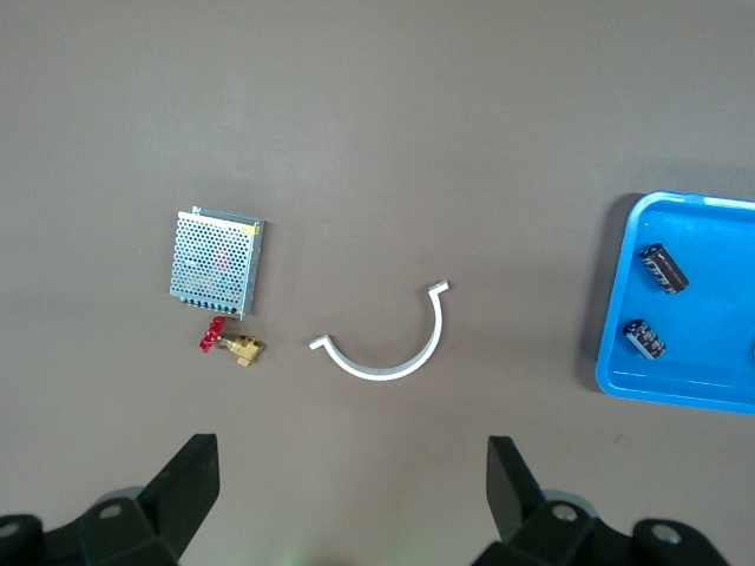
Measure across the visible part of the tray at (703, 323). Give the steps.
Physical span ≈ 26.4 cm
Edges: (673, 404), (699, 194)
Apparent span = √((699 - 673)² + (404 - 194)²) = 212 px
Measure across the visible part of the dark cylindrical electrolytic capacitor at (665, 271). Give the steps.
Physical span ≈ 6.7 cm
Edges: (647, 246), (680, 291)
Apparent span = √((680 - 647)² + (291 - 246)²) = 56 px
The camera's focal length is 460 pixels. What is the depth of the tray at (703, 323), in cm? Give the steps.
Depth = focal length · physical span / apparent span = 460 · 26.4 / 212 = 57.3 cm
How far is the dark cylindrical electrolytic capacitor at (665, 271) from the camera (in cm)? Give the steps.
Depth = focal length · physical span / apparent span = 460 · 6.7 / 56 = 55.0 cm
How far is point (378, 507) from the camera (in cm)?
66.8
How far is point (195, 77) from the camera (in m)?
0.572
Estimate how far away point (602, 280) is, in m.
0.591
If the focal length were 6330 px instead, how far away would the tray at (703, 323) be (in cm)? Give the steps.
Depth = focal length · physical span / apparent span = 6330 · 26.4 / 212 = 788.3 cm
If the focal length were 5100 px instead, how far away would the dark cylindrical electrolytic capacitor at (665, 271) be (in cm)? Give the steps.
Depth = focal length · physical span / apparent span = 5100 · 6.7 / 56 = 610.2 cm
